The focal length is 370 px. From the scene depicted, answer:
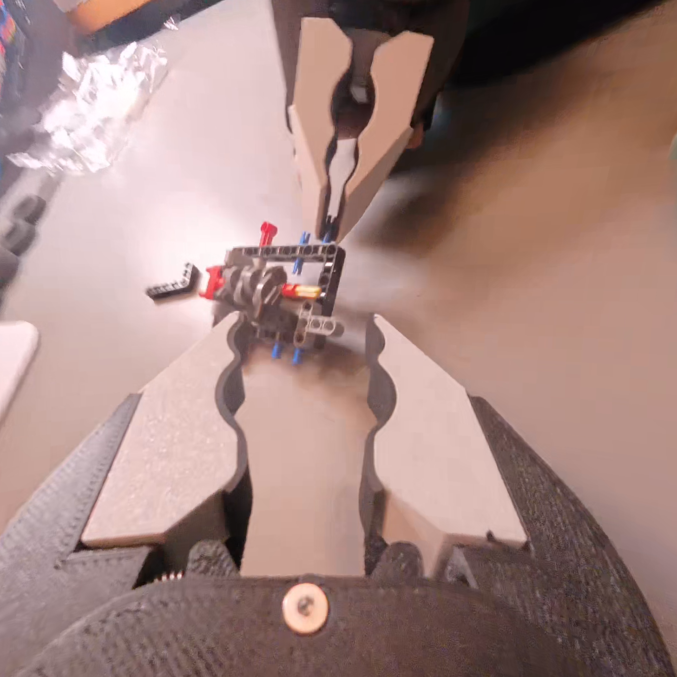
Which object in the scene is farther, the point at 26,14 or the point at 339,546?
the point at 26,14

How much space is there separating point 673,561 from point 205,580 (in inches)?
6.37

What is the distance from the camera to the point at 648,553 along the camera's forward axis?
0.450ft

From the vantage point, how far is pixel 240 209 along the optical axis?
298 millimetres

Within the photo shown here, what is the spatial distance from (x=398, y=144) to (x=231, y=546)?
8.20 inches

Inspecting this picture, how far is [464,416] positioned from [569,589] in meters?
0.037

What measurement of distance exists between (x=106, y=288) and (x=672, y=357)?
1.195ft

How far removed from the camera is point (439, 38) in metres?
0.186

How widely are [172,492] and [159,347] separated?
211 millimetres

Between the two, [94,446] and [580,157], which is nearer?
[94,446]

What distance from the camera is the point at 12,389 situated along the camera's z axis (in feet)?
0.898

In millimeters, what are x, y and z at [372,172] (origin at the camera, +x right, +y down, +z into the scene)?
(15, -81, 190)

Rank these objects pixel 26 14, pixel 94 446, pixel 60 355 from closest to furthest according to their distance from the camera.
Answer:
pixel 94 446
pixel 60 355
pixel 26 14

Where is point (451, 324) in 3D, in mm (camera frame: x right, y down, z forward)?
(57, -7, 199)

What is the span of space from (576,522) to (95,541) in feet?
0.269

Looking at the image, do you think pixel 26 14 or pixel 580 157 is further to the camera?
pixel 26 14

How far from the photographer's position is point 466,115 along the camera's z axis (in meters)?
0.268

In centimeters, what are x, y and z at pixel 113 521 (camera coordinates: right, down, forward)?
(-3.9, 3.2, 6.0)

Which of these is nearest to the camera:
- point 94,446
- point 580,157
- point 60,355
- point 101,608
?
point 101,608

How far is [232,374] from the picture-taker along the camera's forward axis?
0.325ft

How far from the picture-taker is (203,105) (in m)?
0.404

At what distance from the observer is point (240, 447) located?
0.250 feet

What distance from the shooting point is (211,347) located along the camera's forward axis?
0.109 metres
